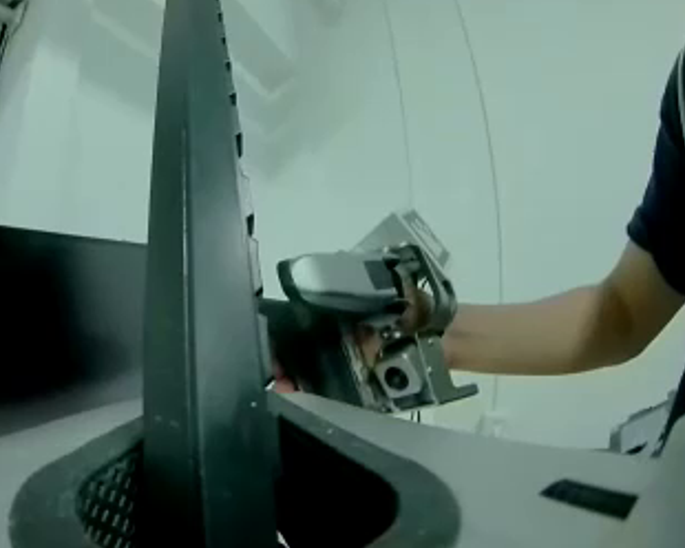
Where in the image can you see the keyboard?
(191, 290)

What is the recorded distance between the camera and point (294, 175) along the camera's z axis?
4.312 feet

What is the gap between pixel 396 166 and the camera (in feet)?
4.11

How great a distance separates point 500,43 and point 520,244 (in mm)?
748

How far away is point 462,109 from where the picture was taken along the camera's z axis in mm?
1191

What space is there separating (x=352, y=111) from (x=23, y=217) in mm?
1209

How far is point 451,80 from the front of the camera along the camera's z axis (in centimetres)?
119.4

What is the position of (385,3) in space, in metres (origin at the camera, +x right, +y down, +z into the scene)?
(0.265, -1.126, 1.221)

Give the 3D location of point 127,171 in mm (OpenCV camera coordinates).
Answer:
(-485, -237, 635)

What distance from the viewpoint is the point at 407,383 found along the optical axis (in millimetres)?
246

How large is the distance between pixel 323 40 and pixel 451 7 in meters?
0.55

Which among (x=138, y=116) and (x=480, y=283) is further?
(x=480, y=283)

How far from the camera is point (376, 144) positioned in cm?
126.8

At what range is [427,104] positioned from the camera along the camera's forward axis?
3.994ft

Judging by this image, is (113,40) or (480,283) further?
(480,283)

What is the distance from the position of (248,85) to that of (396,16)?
2.287 ft

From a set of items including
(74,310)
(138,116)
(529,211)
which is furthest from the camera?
(529,211)

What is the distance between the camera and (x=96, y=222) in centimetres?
55.9
